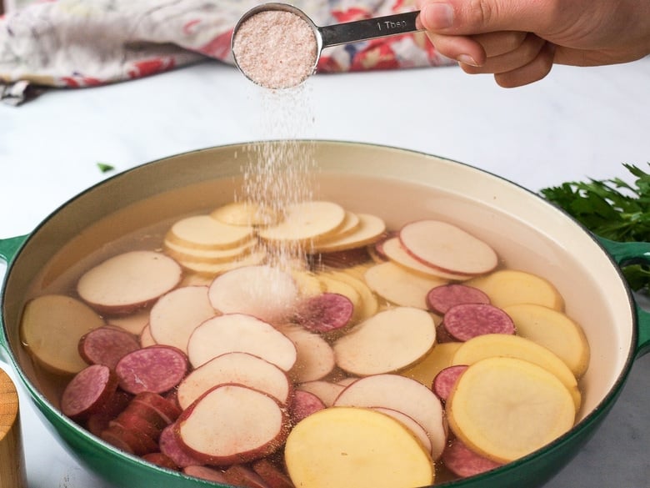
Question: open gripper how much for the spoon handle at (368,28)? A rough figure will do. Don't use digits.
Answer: one centimetre

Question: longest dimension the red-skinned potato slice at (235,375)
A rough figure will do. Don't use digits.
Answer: five centimetres

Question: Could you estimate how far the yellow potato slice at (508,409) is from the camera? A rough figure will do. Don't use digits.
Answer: fifty-four centimetres

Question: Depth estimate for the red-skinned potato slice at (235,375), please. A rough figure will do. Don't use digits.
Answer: fifty-six centimetres

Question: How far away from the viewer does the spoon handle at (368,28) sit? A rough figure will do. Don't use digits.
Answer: sixty centimetres

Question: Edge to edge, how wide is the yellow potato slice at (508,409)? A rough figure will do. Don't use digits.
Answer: six centimetres

